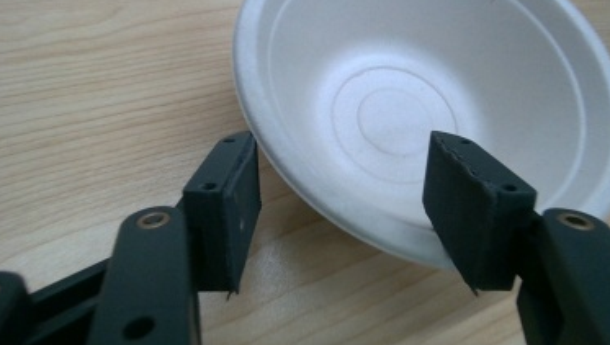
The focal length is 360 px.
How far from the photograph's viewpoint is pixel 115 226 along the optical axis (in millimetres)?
122

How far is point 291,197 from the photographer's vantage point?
135mm

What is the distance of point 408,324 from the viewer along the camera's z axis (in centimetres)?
12.2

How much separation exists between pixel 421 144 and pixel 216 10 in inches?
4.43

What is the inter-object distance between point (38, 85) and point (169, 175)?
0.208 ft

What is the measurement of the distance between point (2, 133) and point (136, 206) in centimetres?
5.6

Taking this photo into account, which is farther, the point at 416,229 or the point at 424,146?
the point at 424,146

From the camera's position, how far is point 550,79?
133mm

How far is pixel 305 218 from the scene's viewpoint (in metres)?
0.13

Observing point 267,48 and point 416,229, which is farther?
point 267,48

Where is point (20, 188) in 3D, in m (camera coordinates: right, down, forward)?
(-0.096, 0.005, 0.123)

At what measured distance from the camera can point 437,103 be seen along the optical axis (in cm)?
15.7

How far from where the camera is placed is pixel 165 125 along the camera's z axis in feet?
0.46

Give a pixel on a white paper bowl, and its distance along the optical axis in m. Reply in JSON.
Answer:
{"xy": [432, 90], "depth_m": 0.159}

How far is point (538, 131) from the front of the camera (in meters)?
0.13

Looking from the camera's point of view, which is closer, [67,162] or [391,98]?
[67,162]

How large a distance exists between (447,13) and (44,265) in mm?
181

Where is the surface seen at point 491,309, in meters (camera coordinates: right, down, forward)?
(0.068, 0.050, 0.127)
